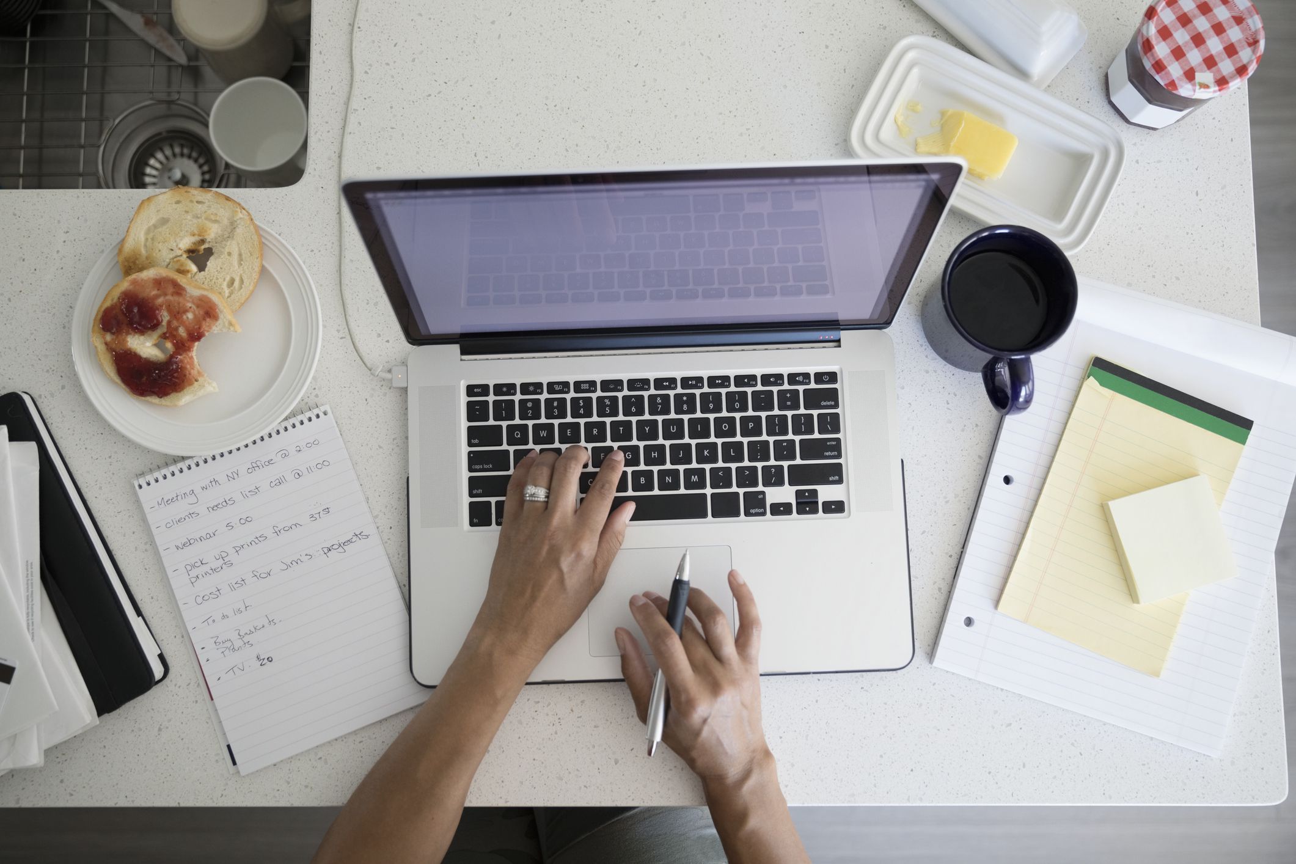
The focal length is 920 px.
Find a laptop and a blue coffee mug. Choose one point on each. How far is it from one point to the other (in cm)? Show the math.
Laptop: at (665, 386), depth ~ 65.7 cm
Blue coffee mug: at (1001, 308), depth ~ 63.4 cm
Gap in the image plane ~ 23.8 cm
Depth gap = 65.7 - 63.4 = 2.3 cm
Distance = sqrt(gap in the image plane**2 + depth gap**2) = sqrt(23.8**2 + 2.3**2) = 23.9 cm
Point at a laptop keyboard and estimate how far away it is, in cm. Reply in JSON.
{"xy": [671, 442], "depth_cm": 65.2}
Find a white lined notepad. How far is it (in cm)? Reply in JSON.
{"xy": [283, 591], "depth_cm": 65.9}
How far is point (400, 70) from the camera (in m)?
0.718
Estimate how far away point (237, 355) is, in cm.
67.9
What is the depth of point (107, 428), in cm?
68.2
